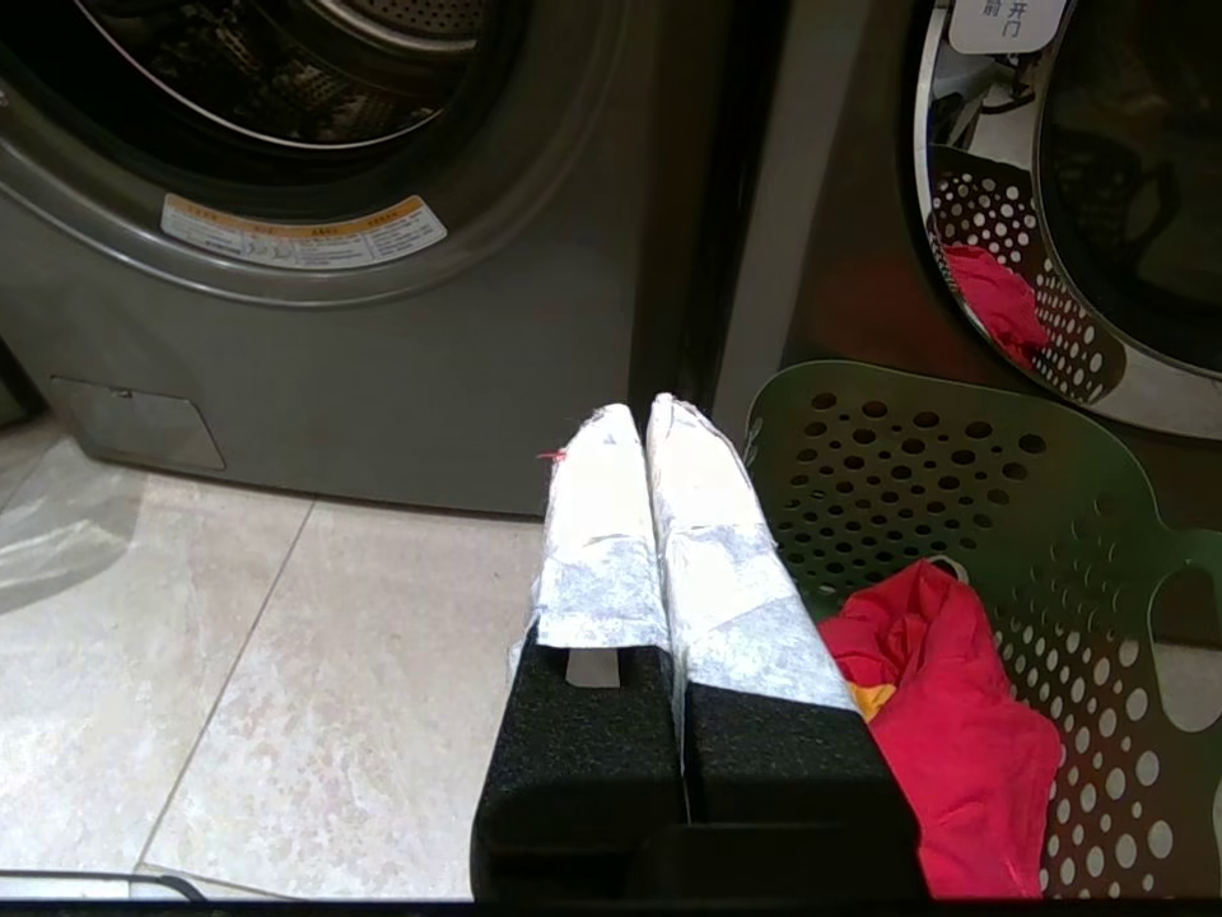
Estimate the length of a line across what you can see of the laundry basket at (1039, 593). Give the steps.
Actual span: about 36.1 cm
Endpoints: (841, 360), (1215, 801)
Apparent span = sqrt((1215 - 841)^2 + (801 - 360)^2) = 578 px
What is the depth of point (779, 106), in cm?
52.7
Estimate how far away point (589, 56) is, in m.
0.560
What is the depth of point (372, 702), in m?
0.802
